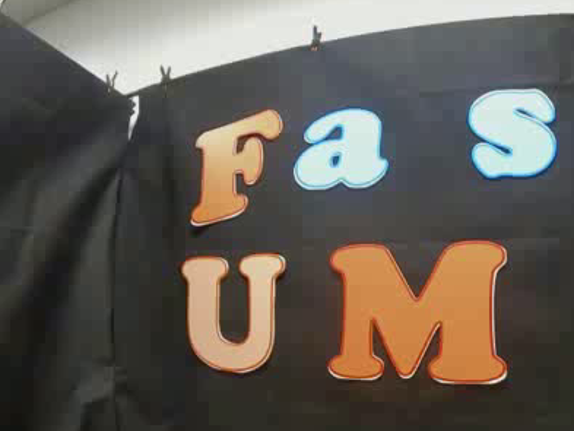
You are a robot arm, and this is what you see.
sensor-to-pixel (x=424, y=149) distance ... 42.8 in.
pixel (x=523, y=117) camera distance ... 39.6 in.
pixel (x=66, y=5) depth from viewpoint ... 109.0 in.
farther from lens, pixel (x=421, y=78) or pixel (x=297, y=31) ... Pixel (x=297, y=31).
